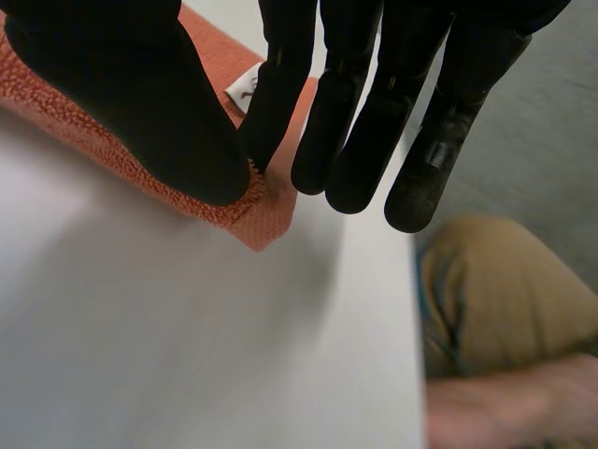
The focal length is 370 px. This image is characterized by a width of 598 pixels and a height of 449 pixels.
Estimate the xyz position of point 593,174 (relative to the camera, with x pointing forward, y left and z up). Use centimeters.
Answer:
(74.1, -60.6, 9.6)

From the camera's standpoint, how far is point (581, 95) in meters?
0.65

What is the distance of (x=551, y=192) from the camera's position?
2.567ft

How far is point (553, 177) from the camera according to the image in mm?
761

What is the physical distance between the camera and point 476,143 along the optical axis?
745 mm

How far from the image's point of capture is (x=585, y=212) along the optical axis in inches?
31.48

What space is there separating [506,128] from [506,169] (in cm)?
9.7

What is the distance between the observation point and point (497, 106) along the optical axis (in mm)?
689

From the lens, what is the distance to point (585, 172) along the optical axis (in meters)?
0.74

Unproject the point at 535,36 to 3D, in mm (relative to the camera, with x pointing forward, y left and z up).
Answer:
(605, -399, 306)

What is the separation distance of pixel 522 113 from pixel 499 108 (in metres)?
0.04

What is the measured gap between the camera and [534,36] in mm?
605

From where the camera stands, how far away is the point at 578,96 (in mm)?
652

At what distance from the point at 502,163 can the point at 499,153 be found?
0.99 inches

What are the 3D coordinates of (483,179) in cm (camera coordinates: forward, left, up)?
(79.2, -40.6, 9.2)
